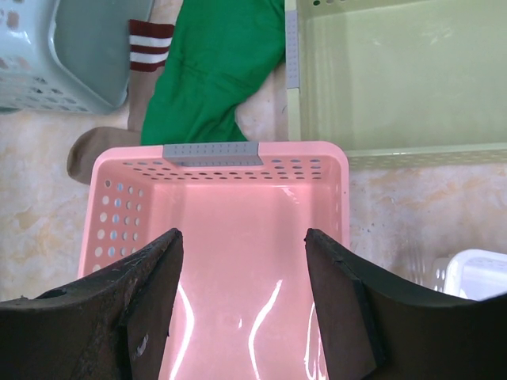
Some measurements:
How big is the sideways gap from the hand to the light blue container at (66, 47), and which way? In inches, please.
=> left by 6.6 in
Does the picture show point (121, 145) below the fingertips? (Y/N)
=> N
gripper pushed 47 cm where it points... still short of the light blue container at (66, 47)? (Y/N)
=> N
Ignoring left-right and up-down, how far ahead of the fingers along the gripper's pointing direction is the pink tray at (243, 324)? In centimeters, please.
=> 1.4 cm
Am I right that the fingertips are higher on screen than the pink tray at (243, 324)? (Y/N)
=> Y
